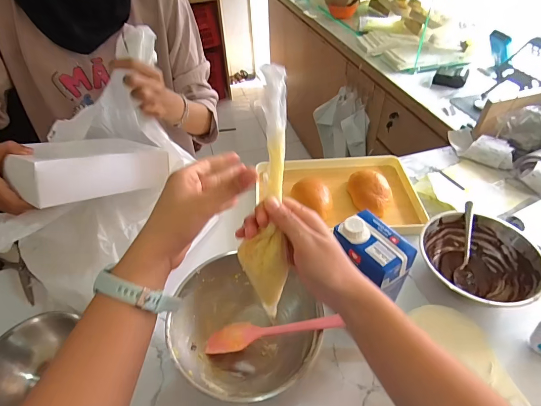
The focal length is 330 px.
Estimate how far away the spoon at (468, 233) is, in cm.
59.8
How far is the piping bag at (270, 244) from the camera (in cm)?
35.1
